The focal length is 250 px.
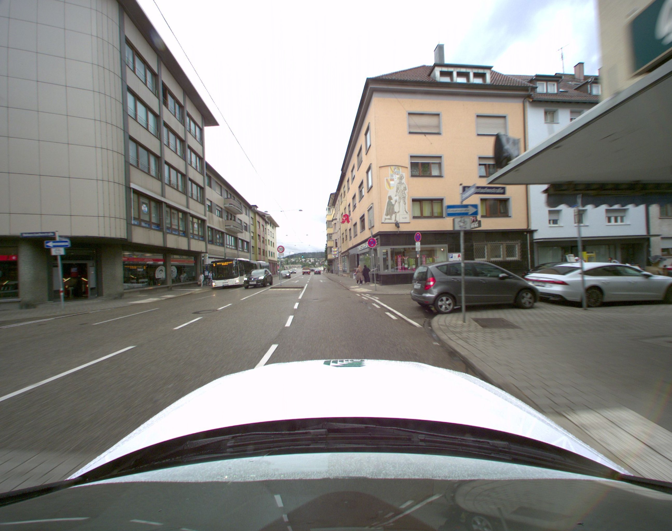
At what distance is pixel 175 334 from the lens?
586 cm

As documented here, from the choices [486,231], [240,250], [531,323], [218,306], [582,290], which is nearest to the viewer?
[531,323]

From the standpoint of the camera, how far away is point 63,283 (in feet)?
46.6

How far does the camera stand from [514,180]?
443 centimetres

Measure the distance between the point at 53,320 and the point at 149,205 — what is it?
10.8 m

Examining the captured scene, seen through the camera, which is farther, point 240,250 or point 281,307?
point 240,250

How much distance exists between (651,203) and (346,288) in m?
14.7

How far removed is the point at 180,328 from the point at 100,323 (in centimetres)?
351

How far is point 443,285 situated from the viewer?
7612 millimetres

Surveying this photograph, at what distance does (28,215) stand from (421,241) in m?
22.5

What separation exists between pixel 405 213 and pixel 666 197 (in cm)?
1351

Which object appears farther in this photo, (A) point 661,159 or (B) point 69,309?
(B) point 69,309

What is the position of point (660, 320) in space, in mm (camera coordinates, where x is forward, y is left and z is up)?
(5492, -6990, -1216)

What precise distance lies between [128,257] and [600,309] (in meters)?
23.8

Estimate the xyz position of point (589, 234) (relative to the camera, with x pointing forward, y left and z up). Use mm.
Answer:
(19918, -19750, 2277)

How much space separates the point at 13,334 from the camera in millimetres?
6725

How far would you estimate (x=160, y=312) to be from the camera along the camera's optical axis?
30.3 ft

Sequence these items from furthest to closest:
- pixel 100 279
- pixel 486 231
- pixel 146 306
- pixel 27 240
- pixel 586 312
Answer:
1. pixel 486 231
2. pixel 100 279
3. pixel 27 240
4. pixel 146 306
5. pixel 586 312

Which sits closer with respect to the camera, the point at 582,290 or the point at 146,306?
the point at 582,290

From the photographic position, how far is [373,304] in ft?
31.9

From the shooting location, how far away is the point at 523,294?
304 inches

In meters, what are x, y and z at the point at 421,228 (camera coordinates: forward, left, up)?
(18.36, -5.92, 2.56)

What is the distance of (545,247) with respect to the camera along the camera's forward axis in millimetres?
20119
